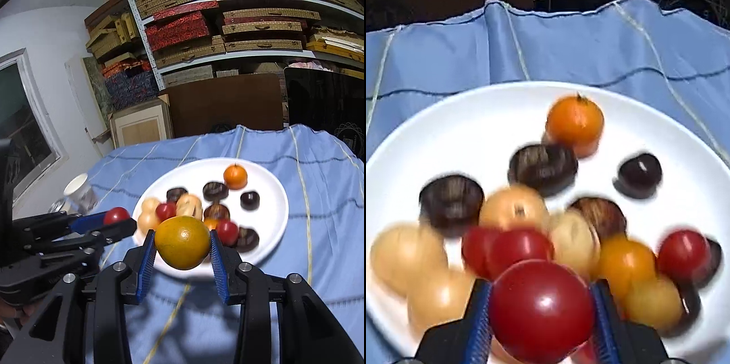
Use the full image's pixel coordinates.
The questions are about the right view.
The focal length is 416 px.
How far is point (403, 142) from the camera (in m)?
0.28
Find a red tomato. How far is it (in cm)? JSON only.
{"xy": [543, 311], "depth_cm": 10.2}
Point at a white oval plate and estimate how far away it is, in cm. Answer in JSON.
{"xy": [438, 131], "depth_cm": 29.8}
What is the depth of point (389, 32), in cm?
45.2
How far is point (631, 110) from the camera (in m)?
0.33
